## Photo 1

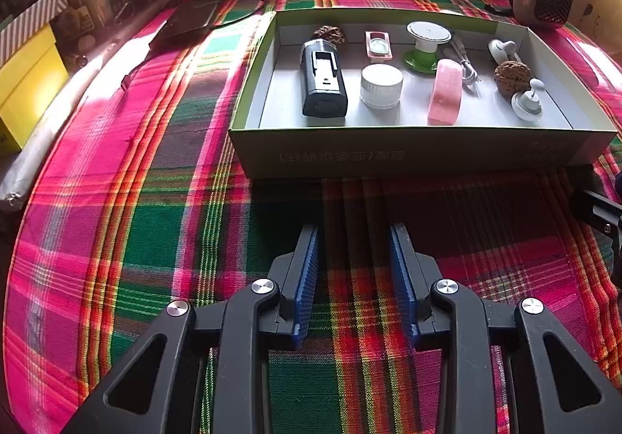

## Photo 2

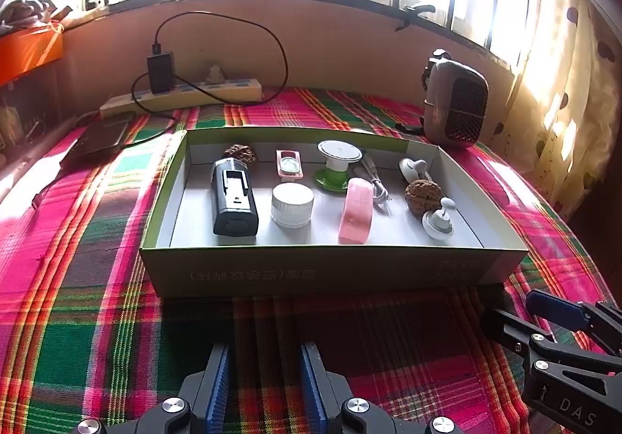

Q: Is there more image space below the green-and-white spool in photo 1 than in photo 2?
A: Yes.
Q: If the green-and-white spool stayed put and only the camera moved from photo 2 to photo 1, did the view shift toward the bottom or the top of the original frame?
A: The bottom.
